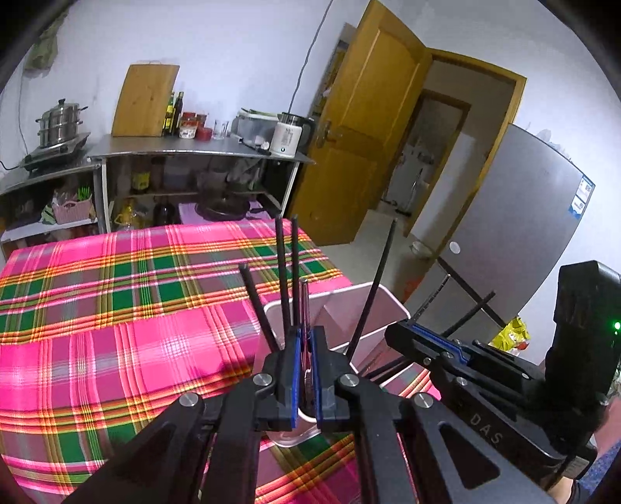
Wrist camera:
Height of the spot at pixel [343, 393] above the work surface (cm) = 20.4
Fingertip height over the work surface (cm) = 17.4
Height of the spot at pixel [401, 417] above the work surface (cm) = 21.2
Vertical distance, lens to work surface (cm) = 27.5
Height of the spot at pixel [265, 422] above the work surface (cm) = 19.4
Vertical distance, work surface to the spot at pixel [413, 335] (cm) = 18.4
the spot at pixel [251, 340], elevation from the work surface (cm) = 0.0
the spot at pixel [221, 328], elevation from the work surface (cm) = 0.0
